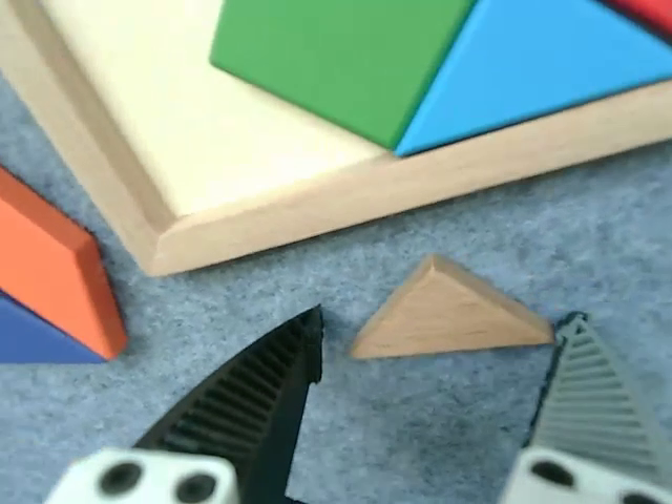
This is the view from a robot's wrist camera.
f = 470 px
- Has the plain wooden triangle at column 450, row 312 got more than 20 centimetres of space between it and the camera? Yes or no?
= no
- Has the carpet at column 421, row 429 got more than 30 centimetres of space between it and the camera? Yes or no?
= no
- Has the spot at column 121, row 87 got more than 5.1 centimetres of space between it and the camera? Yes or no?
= yes
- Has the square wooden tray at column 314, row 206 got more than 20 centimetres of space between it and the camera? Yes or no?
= no
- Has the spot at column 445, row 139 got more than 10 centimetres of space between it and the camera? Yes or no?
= no
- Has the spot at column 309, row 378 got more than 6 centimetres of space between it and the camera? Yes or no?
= yes
